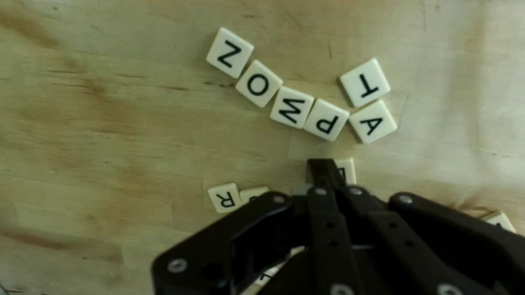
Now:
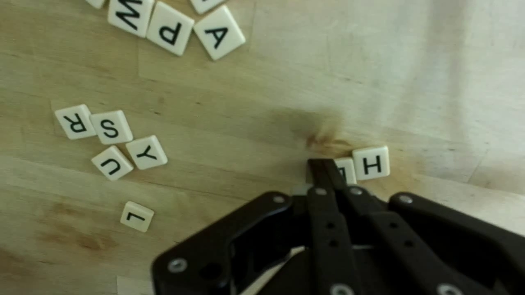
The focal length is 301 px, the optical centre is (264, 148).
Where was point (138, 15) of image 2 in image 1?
[298, 112]
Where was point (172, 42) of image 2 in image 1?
[327, 131]
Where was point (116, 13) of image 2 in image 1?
[279, 111]
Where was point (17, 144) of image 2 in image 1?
[165, 216]
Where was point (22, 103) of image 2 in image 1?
[177, 183]
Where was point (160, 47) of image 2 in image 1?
[314, 135]
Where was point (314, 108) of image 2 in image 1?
[456, 180]
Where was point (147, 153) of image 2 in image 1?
hidden
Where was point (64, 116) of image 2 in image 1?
[216, 194]
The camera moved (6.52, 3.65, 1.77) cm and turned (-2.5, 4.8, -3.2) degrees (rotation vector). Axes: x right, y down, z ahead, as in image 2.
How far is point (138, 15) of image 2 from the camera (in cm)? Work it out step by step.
In image 1: (298, 112)
Lens distortion: small
With the camera's turn undone = (298, 112) rotated by (2.5, -4.8, 3.2) degrees = (275, 100)
Disparity in x = 275 - 138 = 137 px
Pixels from centre = 275 - 264 = 11 px
Depth = (focal length * move right - pixels from centre * move ahead) / disparity = (301 * 6.52 - 11 * 1.77) / 137 = (1962.52 - 19.47) / 137 = 1943.05 / 137 = 14.2 cm
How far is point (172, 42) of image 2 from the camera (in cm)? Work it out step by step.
In image 1: (327, 131)
Lens distortion: small
With the camera's turn undone = (327, 131) rotated by (2.5, -4.8, 3.2) degrees = (302, 121)
Disparity in x = 302 - 172 = 130 px
Pixels from centre = 302 - 264 = 38 px
Depth = (focal length * move right - pixels from centre * move ahead) / disparity = (301 * 6.52 - 38 * 1.77) / 130 = (1962.52 - 67.26) / 130 = 1895.26 / 130 = 14.6 cm
